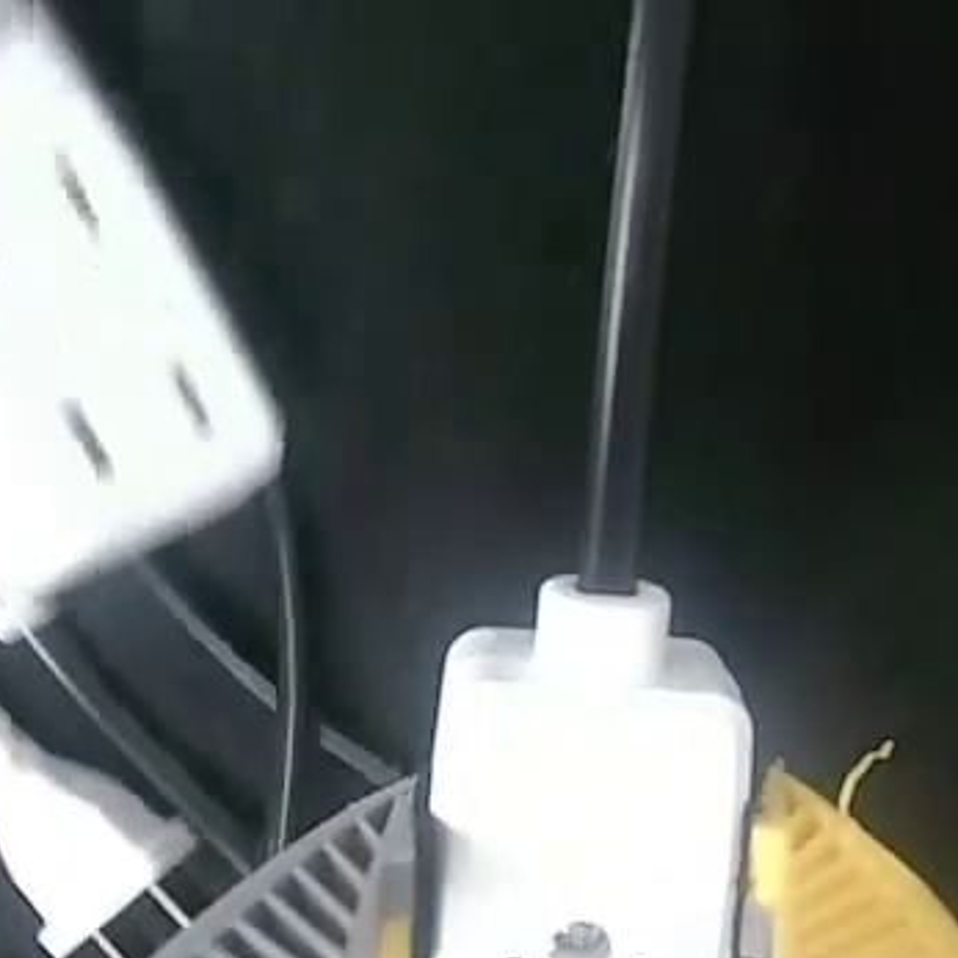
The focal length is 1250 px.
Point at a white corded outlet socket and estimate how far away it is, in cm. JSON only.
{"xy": [31, 393], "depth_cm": 12.4}
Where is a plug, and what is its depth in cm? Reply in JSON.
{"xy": [589, 785], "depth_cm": 11.9}
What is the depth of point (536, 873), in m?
0.12
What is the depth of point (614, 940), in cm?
12.3
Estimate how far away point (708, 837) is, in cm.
12.1
